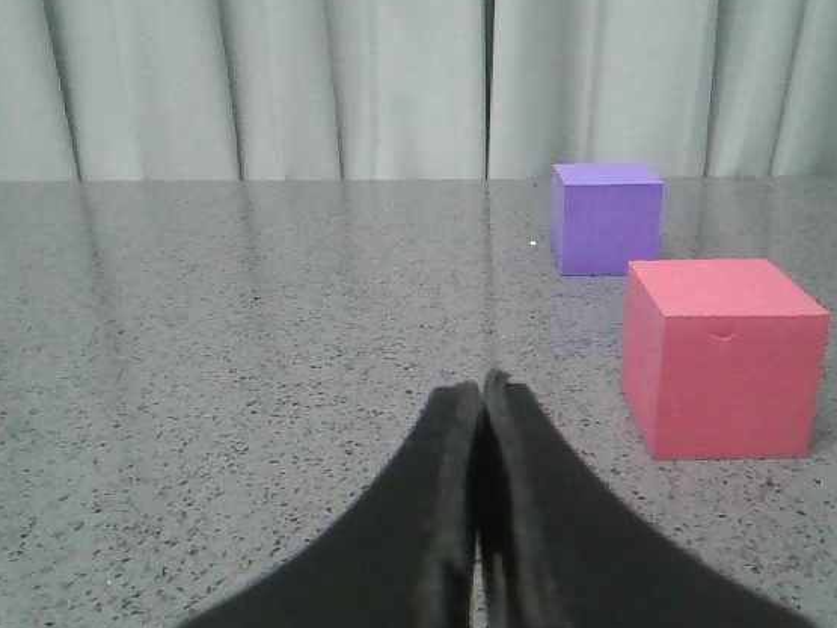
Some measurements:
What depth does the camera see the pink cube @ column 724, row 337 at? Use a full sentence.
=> The pink cube @ column 724, row 337 sits 26.6 centimeters from the camera.
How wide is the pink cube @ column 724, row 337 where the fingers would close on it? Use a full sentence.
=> The pink cube @ column 724, row 337 is approximately 7.9 centimeters in width.
